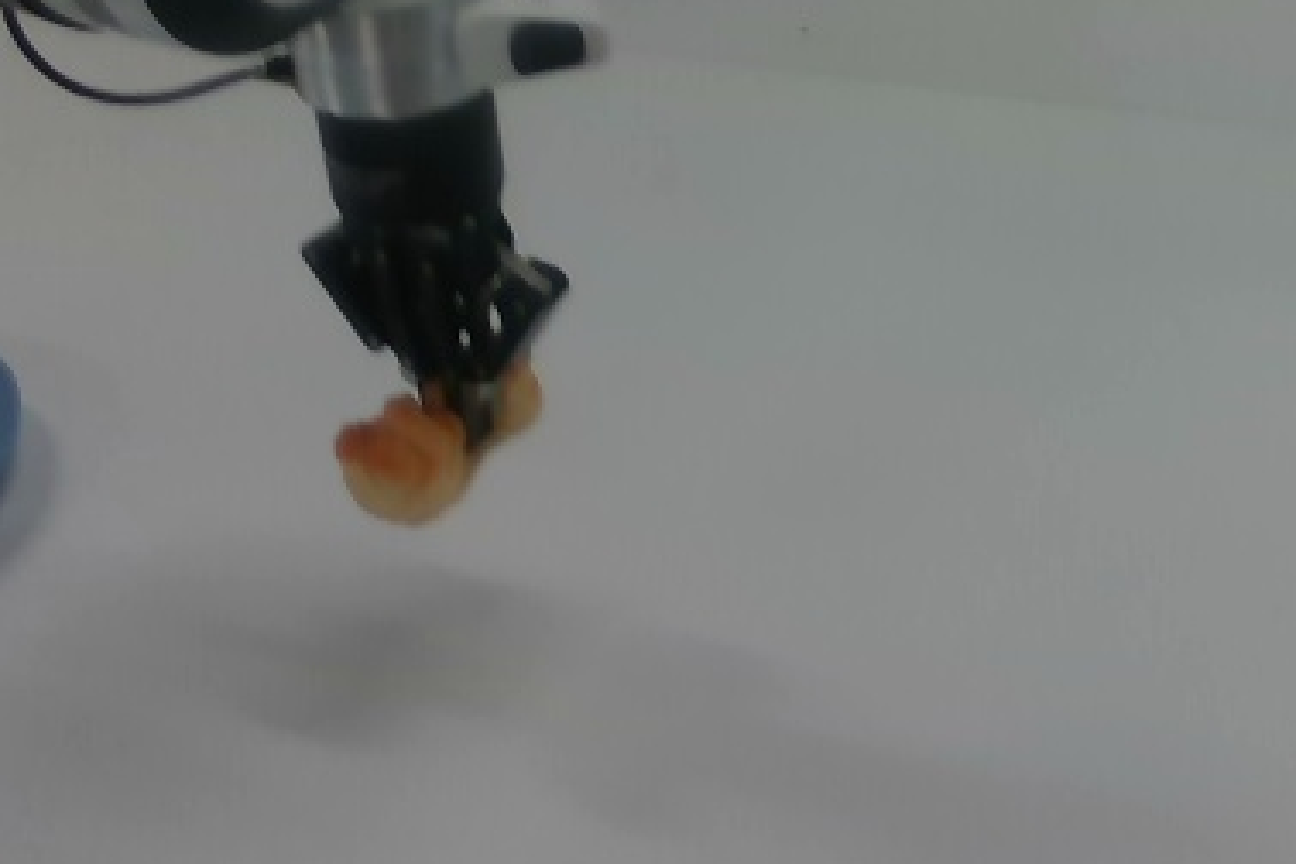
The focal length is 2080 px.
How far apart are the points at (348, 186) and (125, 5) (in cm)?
15.7
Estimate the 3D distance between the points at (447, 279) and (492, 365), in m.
0.044
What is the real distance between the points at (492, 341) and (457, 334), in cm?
1.9
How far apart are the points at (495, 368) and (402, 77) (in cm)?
15.0
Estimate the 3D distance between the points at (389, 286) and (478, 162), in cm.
8.1
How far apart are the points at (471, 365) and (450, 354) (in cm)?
1.1
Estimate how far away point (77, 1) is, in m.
0.752
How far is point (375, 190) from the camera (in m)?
0.862
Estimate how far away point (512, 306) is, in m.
0.890
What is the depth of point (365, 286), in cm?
94.2
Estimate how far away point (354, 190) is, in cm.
86.6
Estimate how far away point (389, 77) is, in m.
0.831
